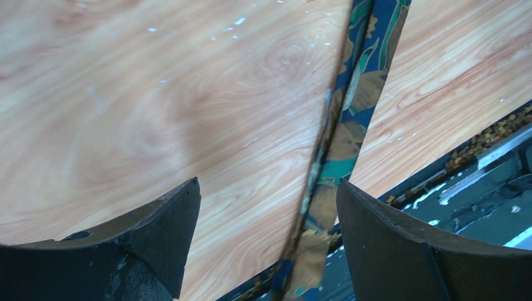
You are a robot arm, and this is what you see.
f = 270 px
1. Say whether the fabric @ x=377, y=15 is left of the gripper.
no
2. Along the approach direction, how far is the fabric past the fingertips (millimeters)?
159
